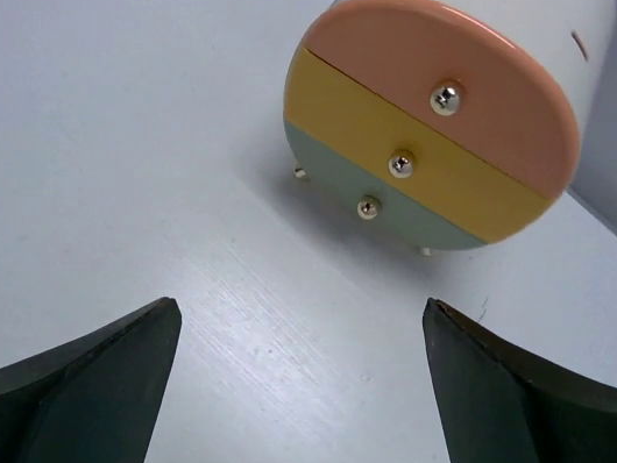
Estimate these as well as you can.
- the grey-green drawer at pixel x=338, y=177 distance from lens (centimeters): 42.7
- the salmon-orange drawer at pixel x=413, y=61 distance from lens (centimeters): 30.0
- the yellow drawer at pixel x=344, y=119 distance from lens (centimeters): 36.5
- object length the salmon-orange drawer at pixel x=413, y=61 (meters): 0.186
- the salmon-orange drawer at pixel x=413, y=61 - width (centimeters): 7.4
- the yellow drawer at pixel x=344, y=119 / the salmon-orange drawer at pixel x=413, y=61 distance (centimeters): 8.0
